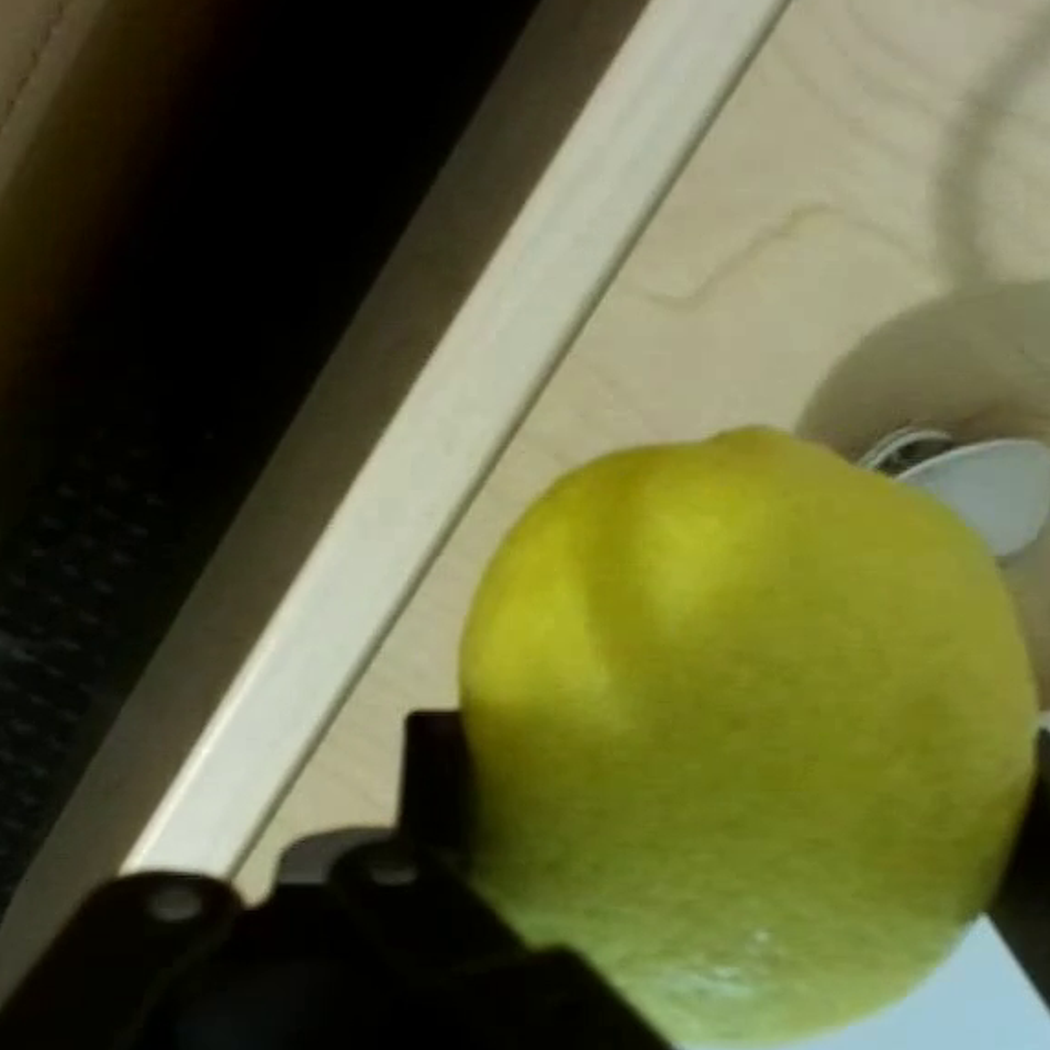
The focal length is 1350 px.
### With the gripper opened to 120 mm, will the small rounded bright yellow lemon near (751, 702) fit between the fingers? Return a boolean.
true

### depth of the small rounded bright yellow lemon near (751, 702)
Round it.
about 14 cm

